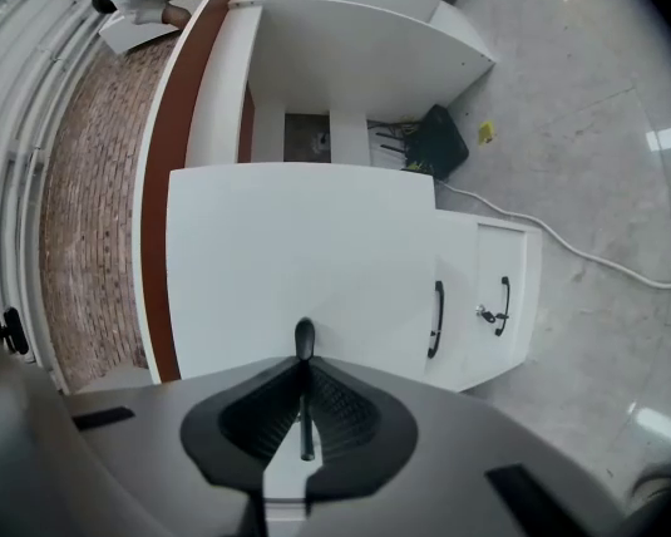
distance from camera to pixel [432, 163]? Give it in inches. 26.4 inches
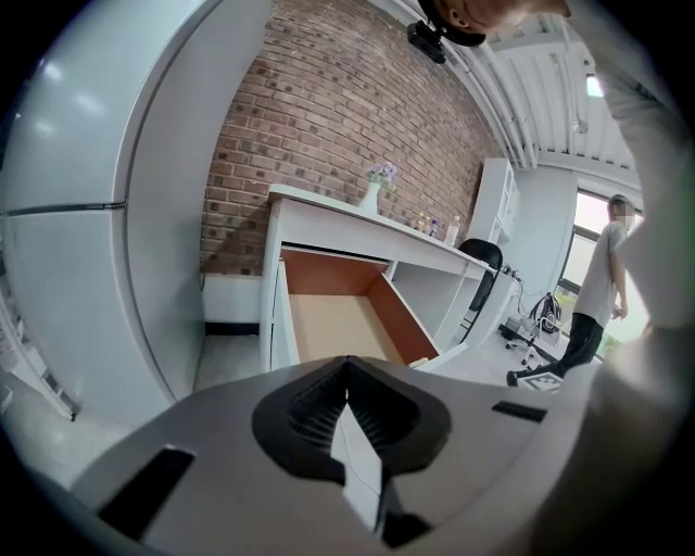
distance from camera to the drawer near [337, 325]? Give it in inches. 15.3 inches
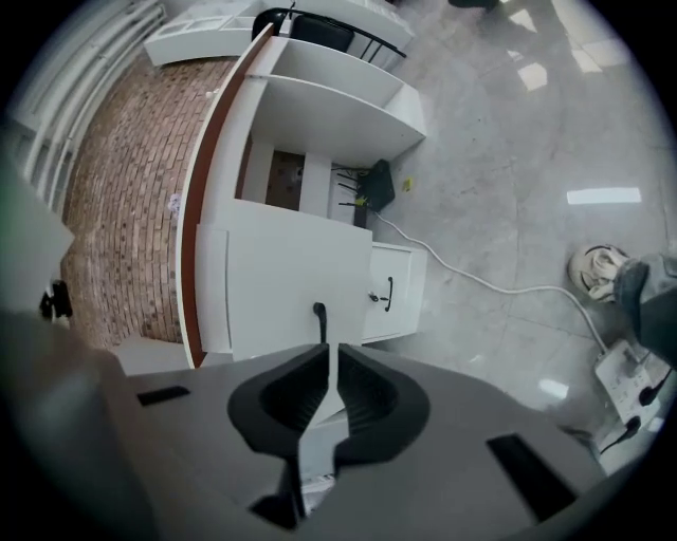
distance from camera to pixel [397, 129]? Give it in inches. 20.8 inches
